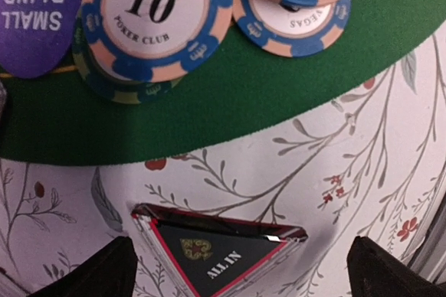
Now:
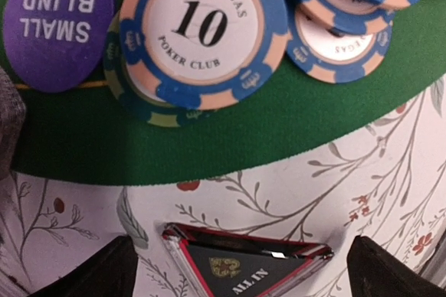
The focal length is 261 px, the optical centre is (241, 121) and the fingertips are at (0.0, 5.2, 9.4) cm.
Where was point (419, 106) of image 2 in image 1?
[389, 81]
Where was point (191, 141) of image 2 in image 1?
[154, 118]
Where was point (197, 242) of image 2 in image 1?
[166, 221]
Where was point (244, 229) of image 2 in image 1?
[213, 210]
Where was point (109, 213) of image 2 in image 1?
[84, 196]
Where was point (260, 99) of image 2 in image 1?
[218, 76]
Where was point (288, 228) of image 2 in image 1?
[259, 209]
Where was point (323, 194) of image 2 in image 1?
[291, 173]
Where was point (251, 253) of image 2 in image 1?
[222, 234]
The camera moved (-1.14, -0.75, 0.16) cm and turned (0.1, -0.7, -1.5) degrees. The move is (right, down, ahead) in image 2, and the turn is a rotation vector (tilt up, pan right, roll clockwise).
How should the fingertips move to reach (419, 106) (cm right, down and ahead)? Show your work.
Same point in image 1: (389, 81)
Lens distortion: too large to triangulate
Depth by eye ≈ 8.6 cm
Right of the camera ≈ 7.0 cm
Down from the camera ≈ -0.6 cm
Offset = (right, down, depth) - fingertips = (7.0, -0.6, 8.6) - (0.0, 5.2, 9.4) = (7.0, -5.8, -0.8) cm
Between the fingers? no
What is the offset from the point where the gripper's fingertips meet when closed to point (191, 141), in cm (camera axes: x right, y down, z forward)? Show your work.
Same point in image 1: (154, 118)
Lens distortion: small
With the camera's turn undone = (154, 118) rotated by (-0.1, 0.7, 1.5) degrees = (158, 116)
Disparity in x = 158 - 191 = -33 px
Pixels from centre = 158 - 241 = -83 px
Depth = (focal length × move right - pixels from centre × move ahead) / disparity = (261 × (-1.14) - (-83) × 0.16) / (-33) = (-297.54 - (-13.28)) / (-33) = -284.26 / (-33) = 8.6 cm
Right of the camera = (x - centre x) × depth / focal length = (191 - 241) × 8.6 / 261 = -1.6 cm
Down from the camera = (y - centre y) × depth / focal length = (141 - 121) × 8.6 / 261 = 0.7 cm
Offset = (right, down, depth) - fingertips = (-1.6, 0.7, 8.6) - (0.0, 5.2, 9.4) = (-1.6, -4.5, -0.8) cm
Between the fingers? no
